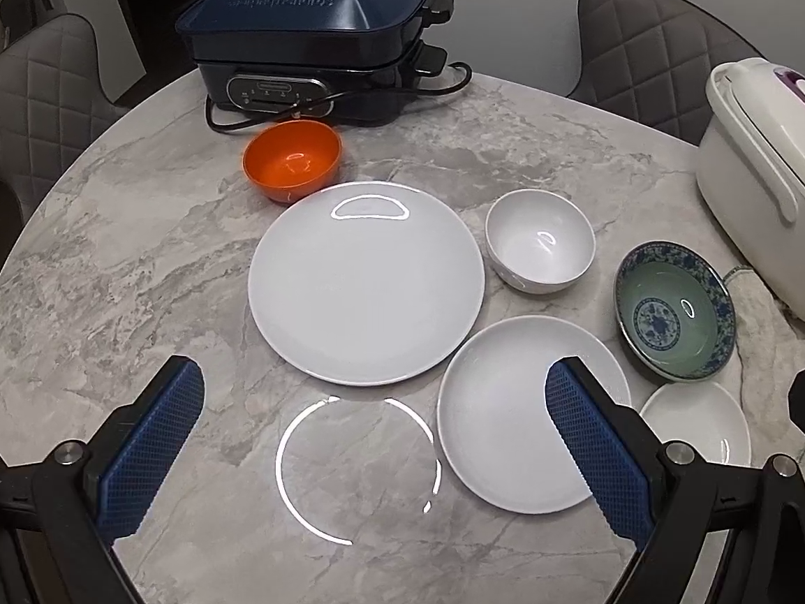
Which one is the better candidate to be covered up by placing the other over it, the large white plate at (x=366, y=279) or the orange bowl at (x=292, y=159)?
the orange bowl
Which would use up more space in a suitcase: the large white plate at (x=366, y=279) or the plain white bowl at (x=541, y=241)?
the large white plate
